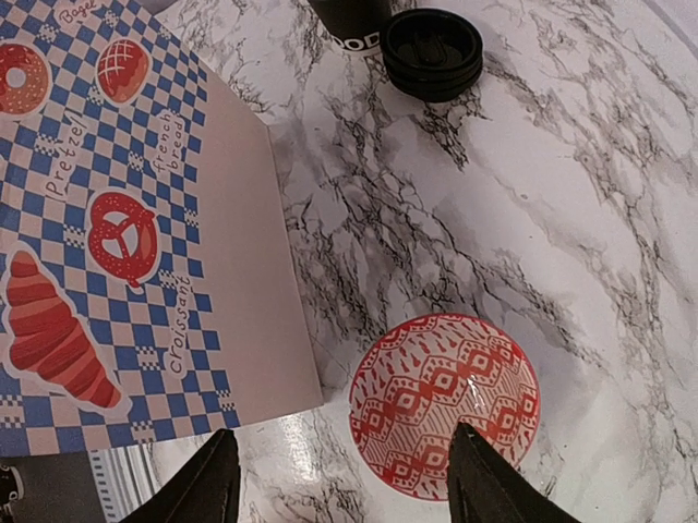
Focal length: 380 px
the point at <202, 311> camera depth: 196 millimetres.
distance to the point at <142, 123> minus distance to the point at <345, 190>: -145 millimetres.
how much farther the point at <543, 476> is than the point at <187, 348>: 42 millimetres.
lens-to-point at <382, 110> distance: 331 millimetres.
